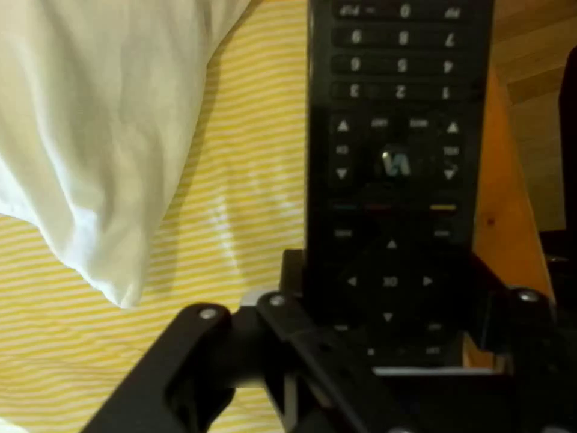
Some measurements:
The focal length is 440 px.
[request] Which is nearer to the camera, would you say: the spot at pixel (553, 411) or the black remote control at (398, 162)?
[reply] The spot at pixel (553, 411).
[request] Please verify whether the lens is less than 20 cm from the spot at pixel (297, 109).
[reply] No.
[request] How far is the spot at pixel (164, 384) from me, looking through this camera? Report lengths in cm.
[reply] 9.1 cm.
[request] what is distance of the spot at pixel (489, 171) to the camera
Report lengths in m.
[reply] 0.287 m.
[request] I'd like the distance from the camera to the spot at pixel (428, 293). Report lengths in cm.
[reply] 14.1 cm.
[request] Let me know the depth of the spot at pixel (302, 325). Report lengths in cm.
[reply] 10.8 cm.
